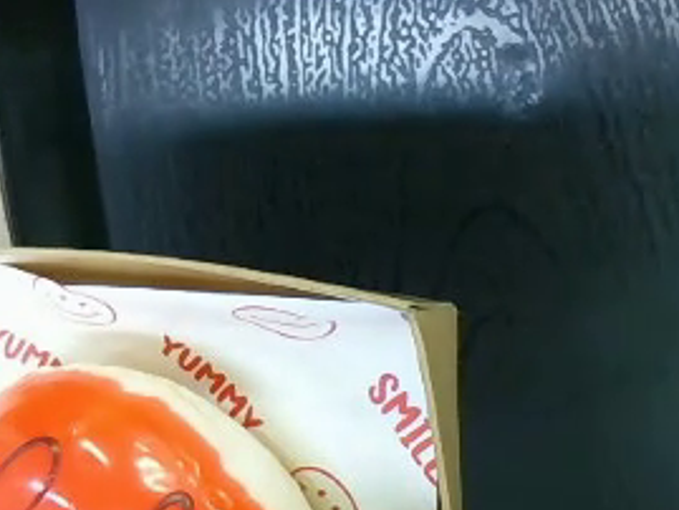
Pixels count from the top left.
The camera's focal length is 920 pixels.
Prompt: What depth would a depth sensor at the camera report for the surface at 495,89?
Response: Estimated at 23.2 cm.

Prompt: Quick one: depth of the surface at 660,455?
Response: About 25.0 cm from the camera.

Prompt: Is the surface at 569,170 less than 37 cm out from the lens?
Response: Yes.

